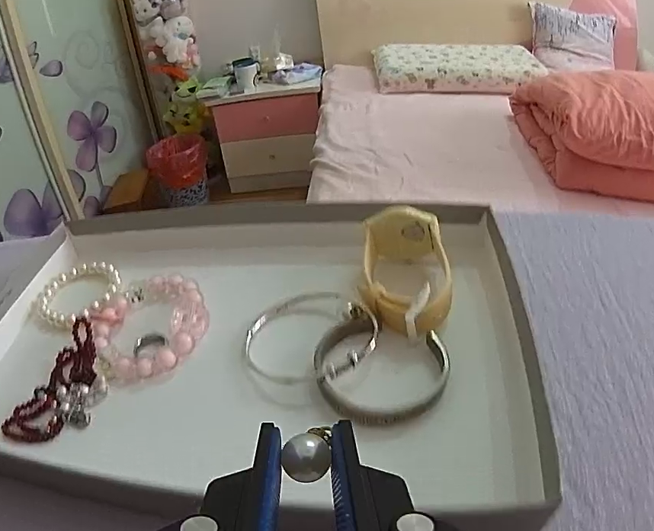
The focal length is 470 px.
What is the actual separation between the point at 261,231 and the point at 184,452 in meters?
0.168

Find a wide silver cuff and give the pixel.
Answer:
(384, 385)

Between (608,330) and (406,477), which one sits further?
(608,330)

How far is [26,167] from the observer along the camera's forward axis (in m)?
1.290

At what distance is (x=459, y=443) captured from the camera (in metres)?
0.190

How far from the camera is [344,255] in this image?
1.021ft

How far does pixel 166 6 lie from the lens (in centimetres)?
169.7

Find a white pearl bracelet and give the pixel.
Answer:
(75,295)

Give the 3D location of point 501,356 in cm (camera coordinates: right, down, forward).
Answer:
(9.0, 4.5, 22.8)

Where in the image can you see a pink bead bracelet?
(163, 331)

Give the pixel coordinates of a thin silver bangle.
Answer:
(289, 343)

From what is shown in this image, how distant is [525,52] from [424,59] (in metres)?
0.463

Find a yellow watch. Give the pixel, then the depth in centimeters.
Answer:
(407,274), 29.1 centimeters

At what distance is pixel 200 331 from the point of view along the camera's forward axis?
25.9 cm

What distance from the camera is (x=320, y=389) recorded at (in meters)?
0.219

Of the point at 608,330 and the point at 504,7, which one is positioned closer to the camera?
the point at 608,330

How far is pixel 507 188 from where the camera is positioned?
3.300 feet

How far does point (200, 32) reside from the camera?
1.938 metres

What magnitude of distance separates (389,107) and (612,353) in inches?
54.10

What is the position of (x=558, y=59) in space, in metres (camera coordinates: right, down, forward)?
(0.947, -0.868, 1.637)

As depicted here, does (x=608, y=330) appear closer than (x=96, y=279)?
Yes

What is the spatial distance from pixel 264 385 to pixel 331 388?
3.8 cm
